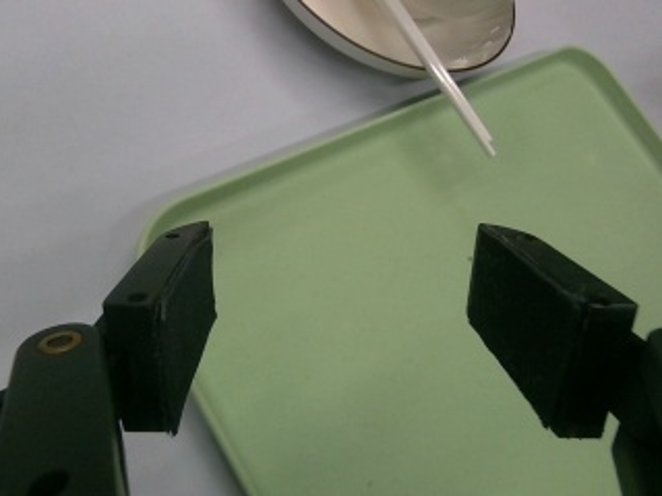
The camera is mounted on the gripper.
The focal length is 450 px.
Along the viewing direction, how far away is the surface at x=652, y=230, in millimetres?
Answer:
Somewhere near 326 mm.
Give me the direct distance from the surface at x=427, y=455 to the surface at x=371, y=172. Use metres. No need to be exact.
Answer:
roughly 0.14 m
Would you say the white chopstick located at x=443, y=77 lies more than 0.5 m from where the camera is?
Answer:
No.
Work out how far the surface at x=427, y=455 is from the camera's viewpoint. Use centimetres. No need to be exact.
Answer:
Approximately 20 cm.
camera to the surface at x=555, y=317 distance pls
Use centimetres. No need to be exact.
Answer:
Maybe 8 cm.
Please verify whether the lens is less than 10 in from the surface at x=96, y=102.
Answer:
Yes.
